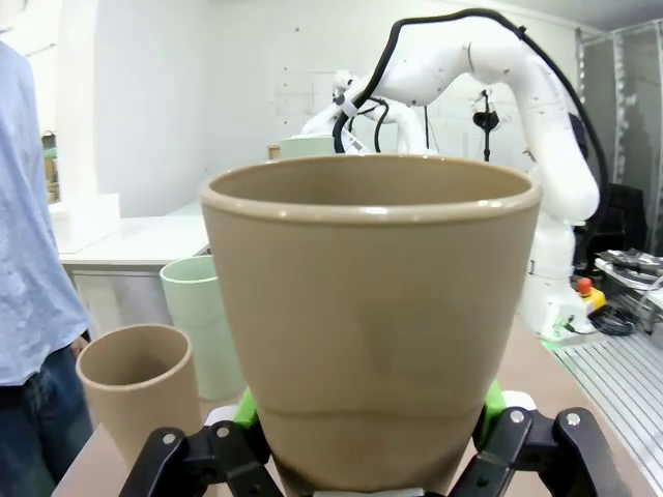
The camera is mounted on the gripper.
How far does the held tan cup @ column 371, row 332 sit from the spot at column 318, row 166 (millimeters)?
Straight line: 70 millimeters.

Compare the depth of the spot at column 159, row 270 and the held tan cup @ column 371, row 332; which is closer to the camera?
The held tan cup @ column 371, row 332 is closer to the camera.

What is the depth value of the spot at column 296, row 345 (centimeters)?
It's 6.8 centimeters away.

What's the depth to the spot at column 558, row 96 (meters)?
Roughly 0.623 meters from the viewpoint.

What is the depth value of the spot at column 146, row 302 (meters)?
Somewhere near 2.127 meters.

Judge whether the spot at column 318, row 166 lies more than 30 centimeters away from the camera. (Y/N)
N

